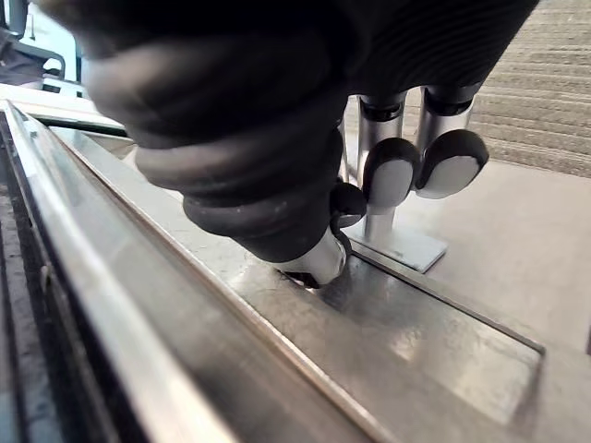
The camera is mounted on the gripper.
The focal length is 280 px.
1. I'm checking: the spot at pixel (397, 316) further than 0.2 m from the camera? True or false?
false
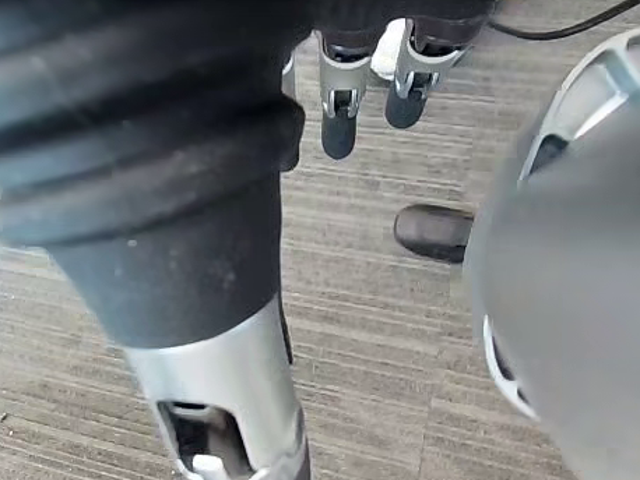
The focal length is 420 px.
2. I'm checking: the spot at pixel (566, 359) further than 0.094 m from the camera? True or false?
true
